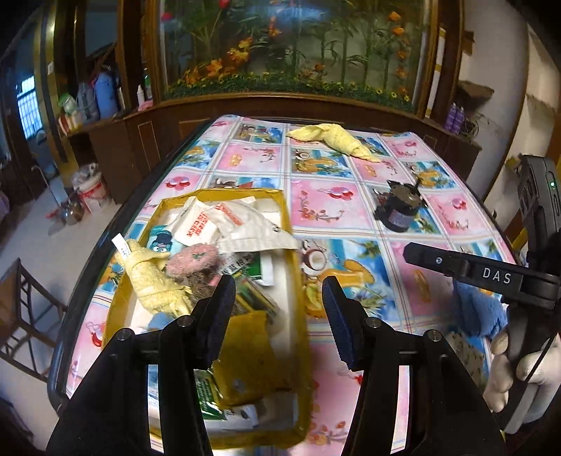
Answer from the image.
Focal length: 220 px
### Does the camera see pixel (260, 158) from a shorter distance than pixel (116, 289)? Format: JSON
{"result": false}

### What is the distance between the camera and pixel (275, 335)? Give it in centimeters. A rough figure will do. Format: JSON
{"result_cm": 20}

### camera to pixel (212, 381) distance pls
Give it in centimeters. A rough figure will do. Format: JSON
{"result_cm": 14}

### Say whether pixel (405, 371) sits closer to the lens than pixel (227, 409) does. Format: JSON
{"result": false}

### How far is pixel (227, 409) to pixel (275, 335)? Give it in centimeters. A rough figure will do. Format: JSON
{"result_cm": 9}

